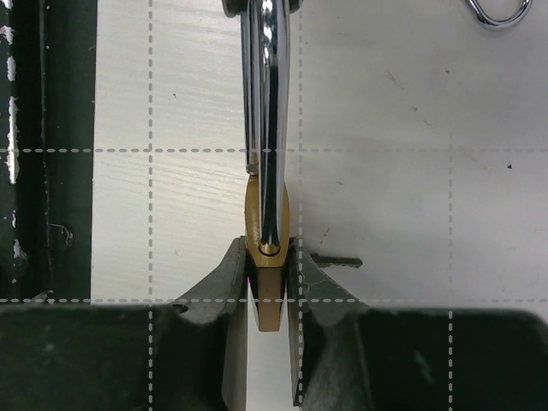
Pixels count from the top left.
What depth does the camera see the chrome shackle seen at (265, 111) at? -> about 3.0 in
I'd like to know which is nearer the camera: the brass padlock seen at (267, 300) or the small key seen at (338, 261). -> the brass padlock
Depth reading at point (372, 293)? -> about 6.8 in
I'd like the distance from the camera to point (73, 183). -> about 8.0 in
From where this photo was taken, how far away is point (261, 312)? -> about 4.8 in
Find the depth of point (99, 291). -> about 7.7 in
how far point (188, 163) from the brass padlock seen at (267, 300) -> about 3.5 in
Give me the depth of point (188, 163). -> about 6.8 in
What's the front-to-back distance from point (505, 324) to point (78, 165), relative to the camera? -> about 6.6 in
